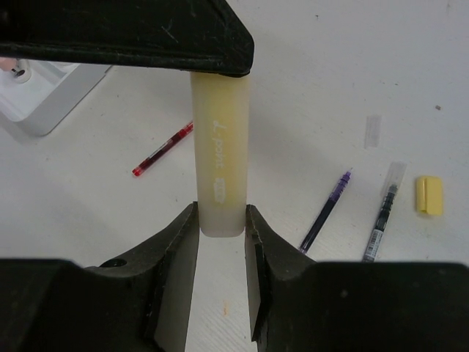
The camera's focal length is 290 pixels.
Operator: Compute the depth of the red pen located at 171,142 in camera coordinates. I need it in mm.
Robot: 372 mm
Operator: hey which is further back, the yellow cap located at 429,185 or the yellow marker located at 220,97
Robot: the yellow cap
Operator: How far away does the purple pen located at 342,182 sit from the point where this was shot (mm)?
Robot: 325 mm
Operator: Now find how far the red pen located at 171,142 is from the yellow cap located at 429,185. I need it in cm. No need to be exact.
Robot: 30 cm
